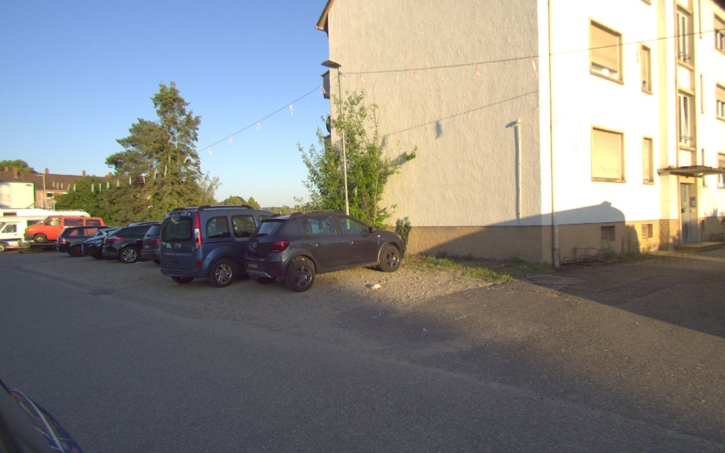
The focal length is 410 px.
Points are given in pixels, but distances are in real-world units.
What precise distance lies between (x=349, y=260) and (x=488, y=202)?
4128 millimetres

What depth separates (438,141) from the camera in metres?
12.0

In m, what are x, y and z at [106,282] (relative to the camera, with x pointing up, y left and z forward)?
(-1.47, 7.00, 11.26)

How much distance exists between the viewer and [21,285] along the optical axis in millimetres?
11228

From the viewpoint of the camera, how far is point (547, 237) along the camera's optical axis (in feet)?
30.9

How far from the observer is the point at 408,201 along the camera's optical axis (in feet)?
43.6

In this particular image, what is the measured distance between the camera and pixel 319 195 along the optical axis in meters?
13.4

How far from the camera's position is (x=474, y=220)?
36.3 feet

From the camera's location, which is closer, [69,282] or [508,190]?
[508,190]

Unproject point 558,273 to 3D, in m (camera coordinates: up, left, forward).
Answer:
(-0.94, -4.05, 8.39)

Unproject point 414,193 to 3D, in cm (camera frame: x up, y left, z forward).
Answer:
(104, -169, 1304)

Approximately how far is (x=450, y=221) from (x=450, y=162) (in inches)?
65.2

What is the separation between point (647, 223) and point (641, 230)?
837mm

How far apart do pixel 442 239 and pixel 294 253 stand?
5.42 metres

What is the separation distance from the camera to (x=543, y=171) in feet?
30.7

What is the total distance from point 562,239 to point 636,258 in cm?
254

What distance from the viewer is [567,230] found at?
9937 millimetres

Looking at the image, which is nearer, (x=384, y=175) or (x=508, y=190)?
(x=508, y=190)

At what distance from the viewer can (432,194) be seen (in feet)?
40.5

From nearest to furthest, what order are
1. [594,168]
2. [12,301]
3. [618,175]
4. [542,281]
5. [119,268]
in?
1. [542,281]
2. [12,301]
3. [594,168]
4. [618,175]
5. [119,268]

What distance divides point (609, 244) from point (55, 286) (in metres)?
14.9

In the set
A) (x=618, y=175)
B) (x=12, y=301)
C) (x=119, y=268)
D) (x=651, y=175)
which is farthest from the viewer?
(x=119, y=268)

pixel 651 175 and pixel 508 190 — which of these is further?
pixel 651 175
